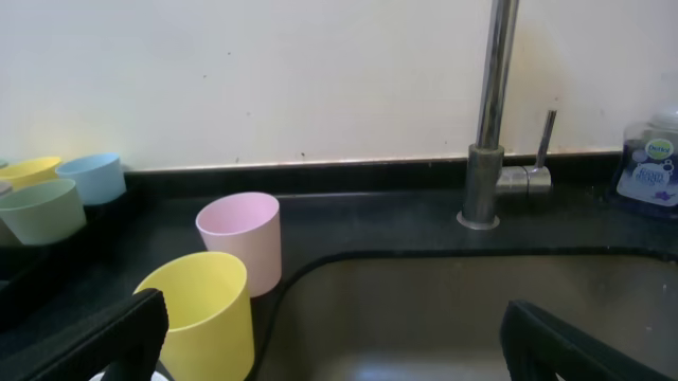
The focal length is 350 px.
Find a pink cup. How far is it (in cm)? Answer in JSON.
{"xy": [242, 238], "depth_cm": 28.2}
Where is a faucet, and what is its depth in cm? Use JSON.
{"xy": [493, 106], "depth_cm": 34.1}
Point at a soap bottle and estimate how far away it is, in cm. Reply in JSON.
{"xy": [652, 159], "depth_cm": 37.8}
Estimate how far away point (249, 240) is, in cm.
28.6
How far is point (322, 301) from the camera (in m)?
0.336
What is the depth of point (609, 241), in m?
0.354
